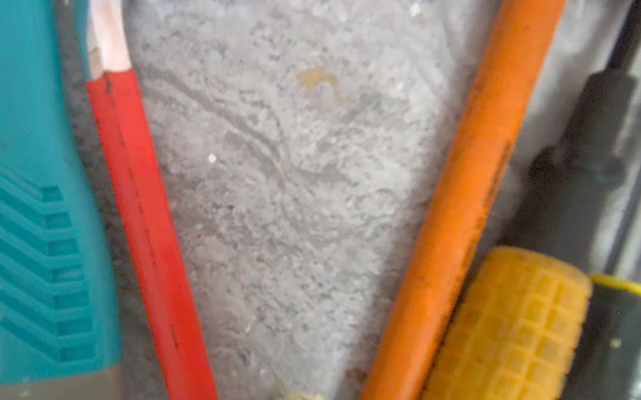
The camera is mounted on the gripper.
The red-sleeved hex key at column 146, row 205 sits 0.08 m from the camera.
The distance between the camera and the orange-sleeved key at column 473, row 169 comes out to 0.10 m.
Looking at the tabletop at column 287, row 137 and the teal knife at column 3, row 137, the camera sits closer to the teal knife.
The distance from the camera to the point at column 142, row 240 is 0.08 m.
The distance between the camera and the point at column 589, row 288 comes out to 0.10 m.
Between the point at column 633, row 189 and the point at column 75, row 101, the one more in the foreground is the point at column 75, row 101.
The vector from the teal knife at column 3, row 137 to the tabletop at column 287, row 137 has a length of 0.06 m.
